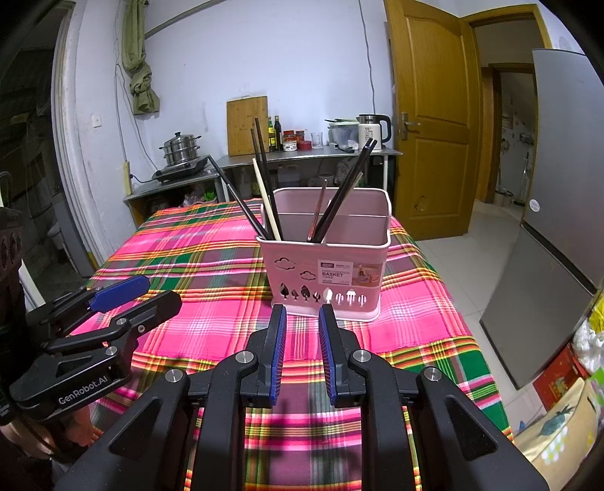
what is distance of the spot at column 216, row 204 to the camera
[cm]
70.7
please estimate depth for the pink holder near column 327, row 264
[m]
0.248
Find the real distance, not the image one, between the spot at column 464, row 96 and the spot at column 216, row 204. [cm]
180.7
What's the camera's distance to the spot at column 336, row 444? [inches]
6.1
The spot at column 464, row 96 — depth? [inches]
42.3
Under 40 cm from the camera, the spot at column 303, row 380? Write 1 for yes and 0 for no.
1
